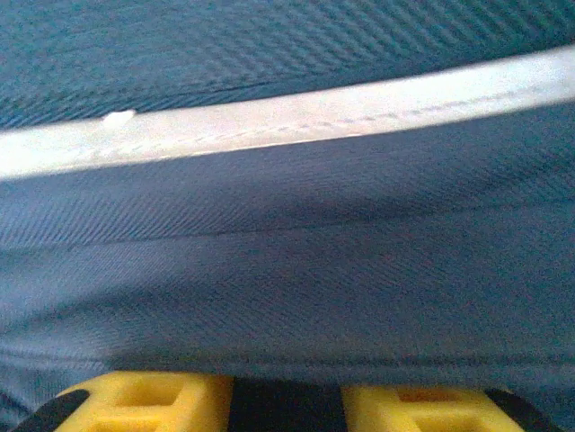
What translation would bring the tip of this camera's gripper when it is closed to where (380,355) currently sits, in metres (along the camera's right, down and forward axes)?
(0.016, -0.010, -0.029)

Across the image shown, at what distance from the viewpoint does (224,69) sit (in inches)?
2.60

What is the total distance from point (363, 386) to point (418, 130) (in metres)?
0.05

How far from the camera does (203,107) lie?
0.07m

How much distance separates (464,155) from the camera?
2.52 inches

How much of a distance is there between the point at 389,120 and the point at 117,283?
6.4 centimetres

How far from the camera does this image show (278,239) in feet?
0.24

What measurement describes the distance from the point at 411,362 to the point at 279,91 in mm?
55

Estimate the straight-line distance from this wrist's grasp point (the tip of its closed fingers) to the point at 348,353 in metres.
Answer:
0.03

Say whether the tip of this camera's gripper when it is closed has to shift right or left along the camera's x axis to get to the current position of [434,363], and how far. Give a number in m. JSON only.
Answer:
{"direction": "right", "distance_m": 0.026}

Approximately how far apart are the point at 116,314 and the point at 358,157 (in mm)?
59

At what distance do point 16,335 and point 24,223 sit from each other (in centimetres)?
2.6

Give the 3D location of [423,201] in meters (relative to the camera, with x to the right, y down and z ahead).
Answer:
(0.026, -0.004, 0.067)

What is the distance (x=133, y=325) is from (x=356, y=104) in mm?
62

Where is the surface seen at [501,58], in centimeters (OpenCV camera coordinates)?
(3.7, -2.8, 6.1)

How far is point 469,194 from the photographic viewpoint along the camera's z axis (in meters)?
0.07

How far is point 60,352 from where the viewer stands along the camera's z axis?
74 mm

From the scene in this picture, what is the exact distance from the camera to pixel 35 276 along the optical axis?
0.248 ft

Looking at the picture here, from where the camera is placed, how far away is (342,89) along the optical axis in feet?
0.21

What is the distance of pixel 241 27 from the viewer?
65 mm

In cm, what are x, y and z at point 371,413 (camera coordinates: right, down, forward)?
(1.5, 3.5, 6.3)
